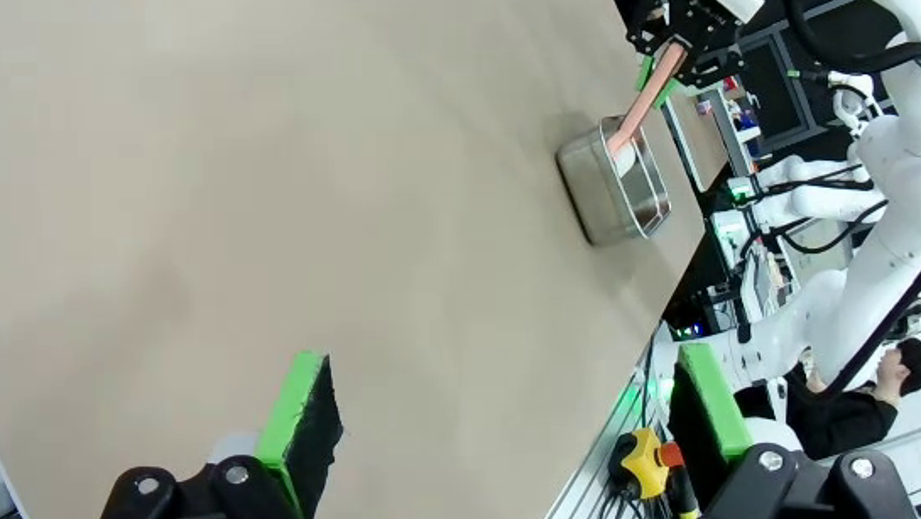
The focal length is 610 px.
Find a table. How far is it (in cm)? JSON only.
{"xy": [261, 81], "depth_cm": 29.7}
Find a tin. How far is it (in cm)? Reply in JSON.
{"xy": [607, 185], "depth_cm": 56.7}
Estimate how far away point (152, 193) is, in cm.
22.3
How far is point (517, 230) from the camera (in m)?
0.480
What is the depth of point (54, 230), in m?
0.181
